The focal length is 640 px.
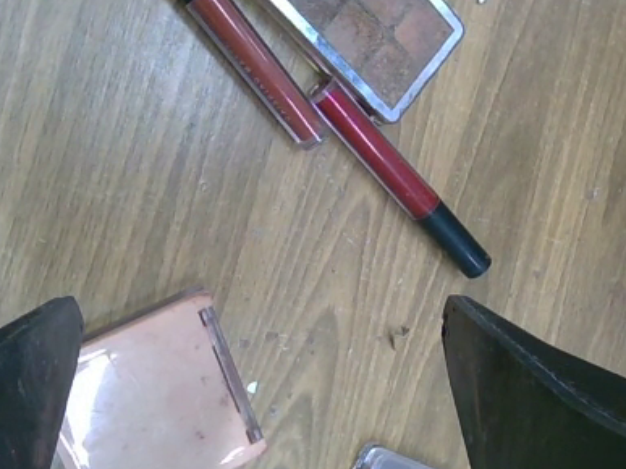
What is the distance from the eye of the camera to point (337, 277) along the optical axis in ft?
0.83

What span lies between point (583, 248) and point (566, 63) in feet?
0.28

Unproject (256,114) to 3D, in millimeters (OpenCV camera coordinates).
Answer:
(-21, -44, 230)

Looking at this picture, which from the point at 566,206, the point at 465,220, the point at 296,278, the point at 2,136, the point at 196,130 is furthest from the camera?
the point at 566,206

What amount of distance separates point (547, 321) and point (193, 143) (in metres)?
0.19

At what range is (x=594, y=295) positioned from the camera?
0.31 m

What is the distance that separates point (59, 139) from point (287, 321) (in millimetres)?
106

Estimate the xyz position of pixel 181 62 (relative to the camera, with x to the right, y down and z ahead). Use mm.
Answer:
(-45, -59, 216)

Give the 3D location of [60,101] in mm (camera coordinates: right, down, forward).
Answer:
(-82, -43, 202)

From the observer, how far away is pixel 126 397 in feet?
0.69

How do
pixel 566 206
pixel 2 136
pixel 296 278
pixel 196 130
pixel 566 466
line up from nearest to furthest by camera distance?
1. pixel 566 466
2. pixel 2 136
3. pixel 196 130
4. pixel 296 278
5. pixel 566 206

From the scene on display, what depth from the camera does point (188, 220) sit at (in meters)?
0.22

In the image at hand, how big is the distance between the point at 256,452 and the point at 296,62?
14.5cm

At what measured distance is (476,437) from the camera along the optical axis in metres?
0.12

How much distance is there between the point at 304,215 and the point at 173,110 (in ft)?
0.21

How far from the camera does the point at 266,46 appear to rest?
0.722ft

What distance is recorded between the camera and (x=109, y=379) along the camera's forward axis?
0.21 metres

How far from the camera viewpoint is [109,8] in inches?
8.05

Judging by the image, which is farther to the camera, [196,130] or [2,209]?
[196,130]

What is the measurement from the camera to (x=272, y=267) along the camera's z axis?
24.0cm

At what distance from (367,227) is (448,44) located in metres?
0.08

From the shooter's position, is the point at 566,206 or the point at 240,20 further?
the point at 566,206
